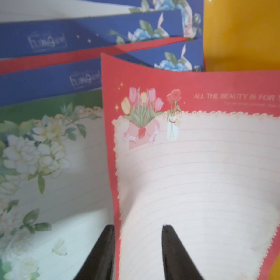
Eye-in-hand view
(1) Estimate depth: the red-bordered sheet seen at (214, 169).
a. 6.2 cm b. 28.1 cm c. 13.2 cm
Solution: c.
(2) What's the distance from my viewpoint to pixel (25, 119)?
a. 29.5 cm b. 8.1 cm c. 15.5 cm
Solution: b.
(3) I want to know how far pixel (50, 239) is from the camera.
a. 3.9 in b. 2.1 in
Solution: a.
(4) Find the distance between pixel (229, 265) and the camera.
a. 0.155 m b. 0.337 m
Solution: a.
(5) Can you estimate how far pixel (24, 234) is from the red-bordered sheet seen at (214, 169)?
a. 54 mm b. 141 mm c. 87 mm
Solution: b.
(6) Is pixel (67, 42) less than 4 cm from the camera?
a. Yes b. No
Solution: b.
